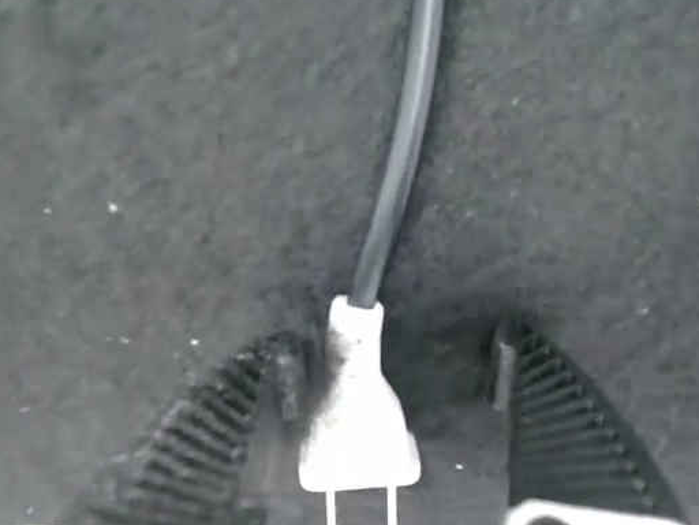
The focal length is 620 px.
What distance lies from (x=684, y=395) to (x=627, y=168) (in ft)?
0.157

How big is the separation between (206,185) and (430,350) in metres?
0.049

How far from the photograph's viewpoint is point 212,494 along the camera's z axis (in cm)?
8.8

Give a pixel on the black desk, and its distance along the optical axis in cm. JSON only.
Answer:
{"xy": [97, 101], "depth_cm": 9.4}

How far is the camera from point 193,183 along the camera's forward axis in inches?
3.92

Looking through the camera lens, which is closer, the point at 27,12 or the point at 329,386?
the point at 27,12

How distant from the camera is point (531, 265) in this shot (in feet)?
0.333

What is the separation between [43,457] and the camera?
13.7cm

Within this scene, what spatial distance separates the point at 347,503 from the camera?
0.446ft

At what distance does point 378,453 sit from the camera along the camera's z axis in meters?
0.114

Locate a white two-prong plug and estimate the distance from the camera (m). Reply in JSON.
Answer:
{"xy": [357, 421], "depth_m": 0.112}

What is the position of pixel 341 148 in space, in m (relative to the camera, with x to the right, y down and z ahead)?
(-0.001, -0.017, 0.094)

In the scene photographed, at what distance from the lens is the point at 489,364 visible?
0.364 ft

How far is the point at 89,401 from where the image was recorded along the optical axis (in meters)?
0.127

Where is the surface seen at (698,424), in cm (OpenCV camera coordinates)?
(6.5, 3.0, 11.6)

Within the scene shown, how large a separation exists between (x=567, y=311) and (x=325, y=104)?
0.175 feet

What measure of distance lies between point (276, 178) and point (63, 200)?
0.119 feet
